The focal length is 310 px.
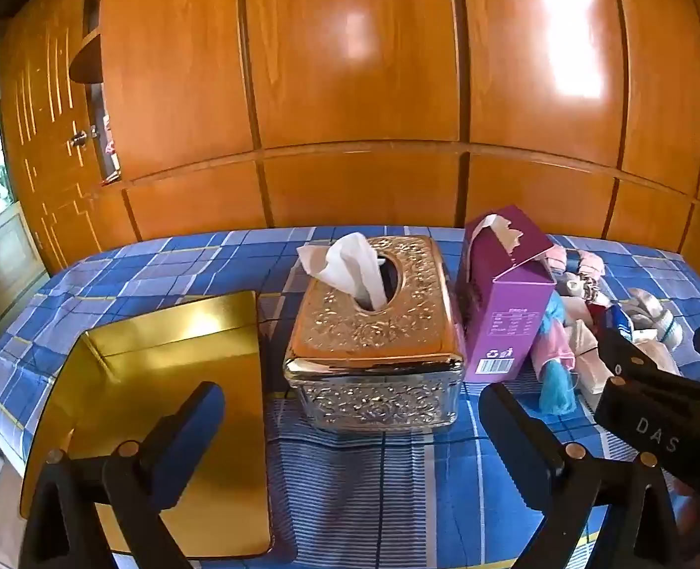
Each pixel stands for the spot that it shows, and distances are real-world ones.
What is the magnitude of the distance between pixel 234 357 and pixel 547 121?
0.645 m

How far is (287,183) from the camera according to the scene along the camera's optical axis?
563mm

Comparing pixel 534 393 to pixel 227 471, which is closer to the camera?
pixel 227 471

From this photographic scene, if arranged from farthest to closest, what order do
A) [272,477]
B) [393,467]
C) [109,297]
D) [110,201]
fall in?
[110,201] > [109,297] > [393,467] > [272,477]

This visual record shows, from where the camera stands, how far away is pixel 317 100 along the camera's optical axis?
46.8 cm

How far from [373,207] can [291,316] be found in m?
0.303

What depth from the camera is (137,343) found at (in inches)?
13.04

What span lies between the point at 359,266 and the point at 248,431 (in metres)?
0.181

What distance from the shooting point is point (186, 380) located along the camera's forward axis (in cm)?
29.7

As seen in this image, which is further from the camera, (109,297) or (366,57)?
(109,297)

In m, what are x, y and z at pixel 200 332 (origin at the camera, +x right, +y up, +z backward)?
(-0.187, -0.059, -0.347)

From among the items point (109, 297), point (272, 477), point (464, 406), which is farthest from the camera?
point (109, 297)

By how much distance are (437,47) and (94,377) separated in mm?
733

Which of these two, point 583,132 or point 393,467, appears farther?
point 583,132

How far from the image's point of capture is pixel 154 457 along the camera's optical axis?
60 mm

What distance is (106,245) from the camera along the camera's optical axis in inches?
27.24

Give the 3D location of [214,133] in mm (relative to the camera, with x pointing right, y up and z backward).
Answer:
(-269, 302, -510)

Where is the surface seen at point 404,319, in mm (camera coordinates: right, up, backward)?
(36, -23, -199)

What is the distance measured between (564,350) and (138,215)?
2.849ft

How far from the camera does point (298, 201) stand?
1.913 feet

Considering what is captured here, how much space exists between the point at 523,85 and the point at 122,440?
78.2 centimetres

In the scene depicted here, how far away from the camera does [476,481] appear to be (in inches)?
7.22

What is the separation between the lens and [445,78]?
16.52 inches
